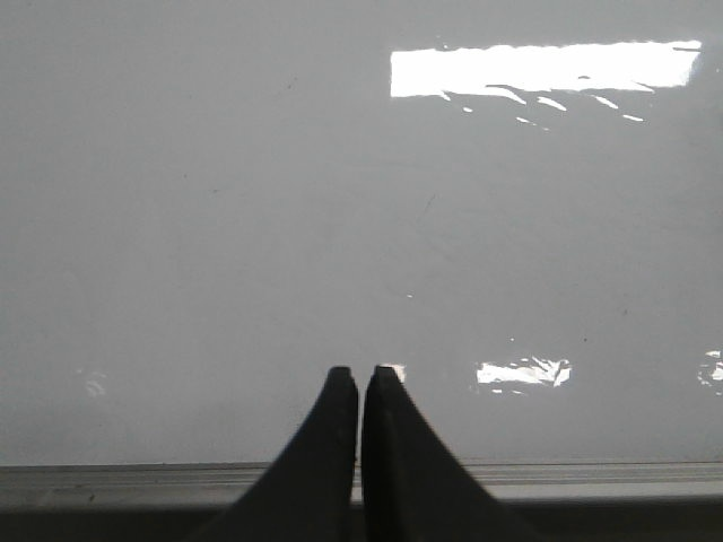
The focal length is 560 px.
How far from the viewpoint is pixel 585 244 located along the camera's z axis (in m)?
0.281

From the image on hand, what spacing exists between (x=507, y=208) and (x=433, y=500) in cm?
23.3

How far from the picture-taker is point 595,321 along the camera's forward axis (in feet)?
0.889

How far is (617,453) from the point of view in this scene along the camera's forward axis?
256mm

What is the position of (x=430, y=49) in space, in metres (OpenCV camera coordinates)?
(0.038, -0.111, 0.311)

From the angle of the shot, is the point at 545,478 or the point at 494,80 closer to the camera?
the point at 545,478

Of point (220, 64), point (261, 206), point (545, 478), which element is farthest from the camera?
point (220, 64)

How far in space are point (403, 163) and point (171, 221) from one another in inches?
4.81

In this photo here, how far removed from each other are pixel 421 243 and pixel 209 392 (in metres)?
0.124

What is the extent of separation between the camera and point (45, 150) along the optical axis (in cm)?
28.9

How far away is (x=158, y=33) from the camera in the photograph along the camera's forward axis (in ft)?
1.017

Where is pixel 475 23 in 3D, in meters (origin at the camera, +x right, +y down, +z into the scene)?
(0.064, -0.127, 0.317)

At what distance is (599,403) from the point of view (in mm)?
261

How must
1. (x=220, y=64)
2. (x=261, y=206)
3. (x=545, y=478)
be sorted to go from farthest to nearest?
(x=220, y=64) > (x=261, y=206) > (x=545, y=478)

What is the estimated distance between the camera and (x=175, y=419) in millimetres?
256

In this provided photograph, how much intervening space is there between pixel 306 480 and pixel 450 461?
2.1cm

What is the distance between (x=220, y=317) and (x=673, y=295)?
22.1cm

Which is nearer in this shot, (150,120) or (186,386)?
(186,386)

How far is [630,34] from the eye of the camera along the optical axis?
1.040ft

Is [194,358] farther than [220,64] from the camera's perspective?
No

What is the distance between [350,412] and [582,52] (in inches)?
11.35

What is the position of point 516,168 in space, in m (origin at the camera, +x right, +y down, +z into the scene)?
(0.081, -0.042, 0.292)

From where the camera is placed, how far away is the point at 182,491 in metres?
0.240
